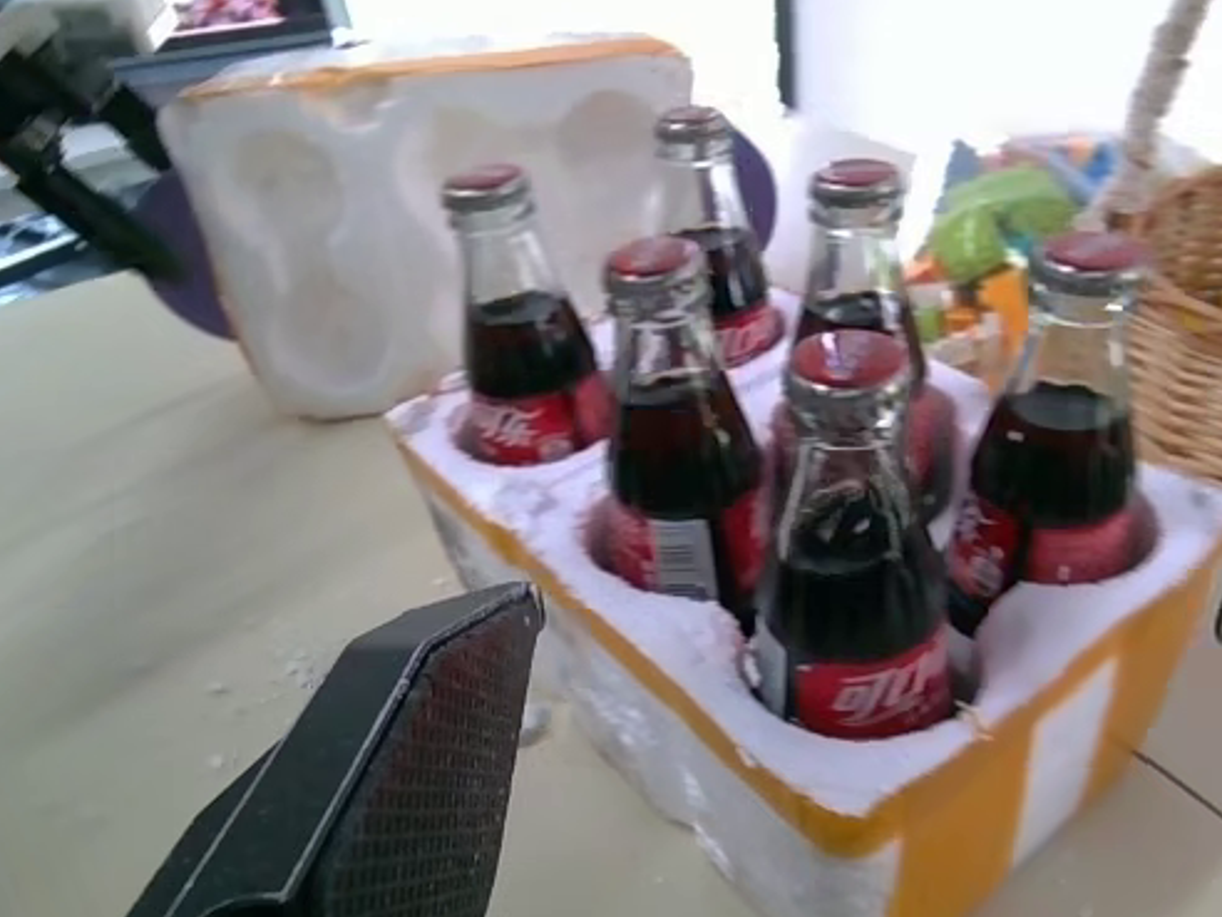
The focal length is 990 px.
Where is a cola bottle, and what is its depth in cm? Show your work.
Location: (853, 632)
Opposite edges: (827, 334), (858, 738)
Size in pixels = √((858 - 827)² + (738 - 334)²) = 405 px
Real size ≈ 9.2 cm
Depth = focal length · real size / size in pixels = 990 · 9.2 / 405 = 22.5 cm
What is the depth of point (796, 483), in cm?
21.1
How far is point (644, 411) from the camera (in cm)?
25.8
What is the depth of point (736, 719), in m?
0.234
